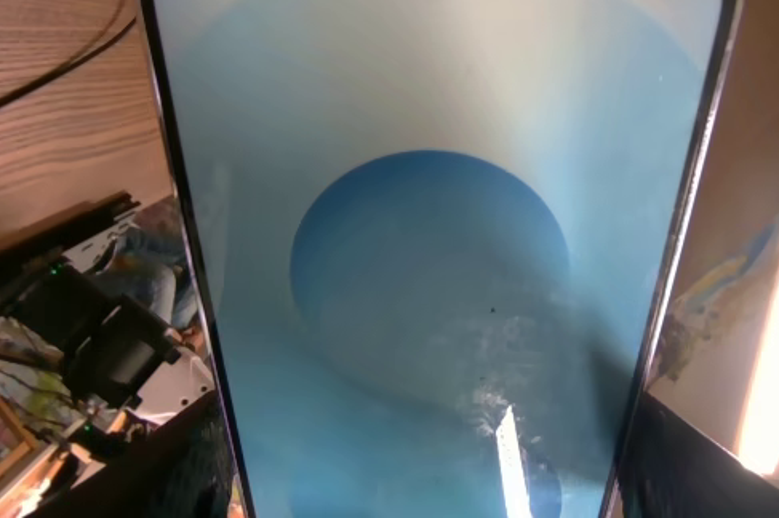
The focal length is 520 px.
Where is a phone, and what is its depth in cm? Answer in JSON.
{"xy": [437, 101], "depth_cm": 6.6}
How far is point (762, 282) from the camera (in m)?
2.699
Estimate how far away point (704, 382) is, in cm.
262.5
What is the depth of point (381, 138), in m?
0.068
